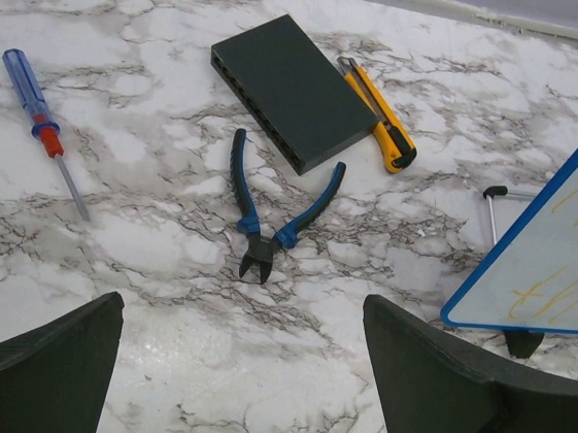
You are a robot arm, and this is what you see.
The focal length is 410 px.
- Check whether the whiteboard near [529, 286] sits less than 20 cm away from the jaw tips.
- no
